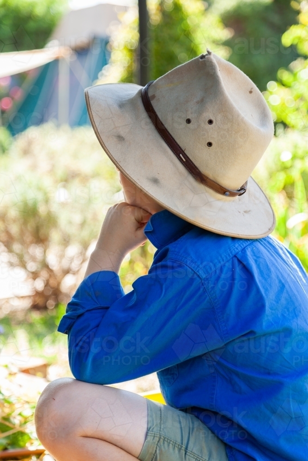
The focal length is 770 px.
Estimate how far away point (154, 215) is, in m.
1.222
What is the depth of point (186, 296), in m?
1.111
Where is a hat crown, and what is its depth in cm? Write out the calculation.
Pixel: (215, 117)
Edges: (178, 66), (253, 168)
Apparent size = sqrt((253 - 178)^2 + (168 - 66)^2) = 127 px
True size: about 19.4 cm
Depth = focal length * true size / apparent size = 770 * 19.4 / 127 = 117.6 cm
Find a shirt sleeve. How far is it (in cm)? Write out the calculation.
Pixel: (138, 323)
Edges: (69, 343), (212, 304)
Apparent size = sqrt((212 - 69)^2 + (343 - 304)^2) = 148 px
True size: about 21.9 cm
Depth = focal length * true size / apparent size = 770 * 21.9 / 148 = 113.9 cm
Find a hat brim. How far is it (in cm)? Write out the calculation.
Pixel: (166, 169)
Edges: (85, 91), (261, 237)
Apparent size = sqrt((261 - 85)^2 + (237 - 91)^2) = 229 px
True size: about 35.6 cm
Depth = focal length * true size / apparent size = 770 * 35.6 / 229 = 119.7 cm
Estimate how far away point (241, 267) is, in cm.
114.6
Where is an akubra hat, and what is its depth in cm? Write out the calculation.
Pixel: (192, 143)
Edges: (111, 83), (274, 215)
Apparent size = sqrt((274 - 111)^2 + (215 - 83)^2) = 210 px
True size: about 32.3 cm
Depth = focal length * true size / apparent size = 770 * 32.3 / 210 = 118.4 cm
